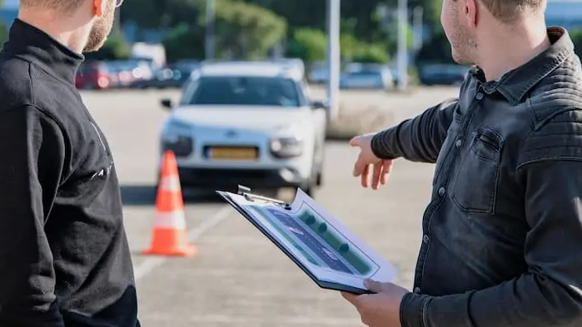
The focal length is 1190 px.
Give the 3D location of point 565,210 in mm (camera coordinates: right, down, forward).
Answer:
(548, 95, 2380)

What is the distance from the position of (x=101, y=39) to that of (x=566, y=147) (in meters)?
1.22

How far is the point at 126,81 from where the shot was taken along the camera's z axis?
6450cm

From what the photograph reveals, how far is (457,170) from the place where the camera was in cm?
267

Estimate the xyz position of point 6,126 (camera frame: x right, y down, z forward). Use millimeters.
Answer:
(-604, -79, 2521)

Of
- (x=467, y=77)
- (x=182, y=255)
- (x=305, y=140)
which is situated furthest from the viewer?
(x=305, y=140)

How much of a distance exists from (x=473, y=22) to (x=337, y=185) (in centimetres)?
1341

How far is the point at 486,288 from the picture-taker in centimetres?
256

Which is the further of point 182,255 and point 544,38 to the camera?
point 182,255

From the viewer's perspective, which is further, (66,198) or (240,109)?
(240,109)

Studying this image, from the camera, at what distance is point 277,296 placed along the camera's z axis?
8277 millimetres

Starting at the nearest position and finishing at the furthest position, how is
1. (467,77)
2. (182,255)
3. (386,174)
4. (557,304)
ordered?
(557,304), (467,77), (386,174), (182,255)

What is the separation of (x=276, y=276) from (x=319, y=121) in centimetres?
624

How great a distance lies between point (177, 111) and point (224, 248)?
411 cm

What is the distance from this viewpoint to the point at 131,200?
13681mm

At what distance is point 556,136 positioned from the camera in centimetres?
242

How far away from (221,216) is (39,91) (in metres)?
9.92

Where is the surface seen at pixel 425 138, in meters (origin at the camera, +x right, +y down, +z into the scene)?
(0.37, -0.07, 3.29)

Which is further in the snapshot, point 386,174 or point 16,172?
point 386,174

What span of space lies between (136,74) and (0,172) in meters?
63.9

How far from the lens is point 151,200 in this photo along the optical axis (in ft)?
45.1

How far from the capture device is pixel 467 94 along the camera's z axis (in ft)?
9.29

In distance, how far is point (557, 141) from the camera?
2420 mm
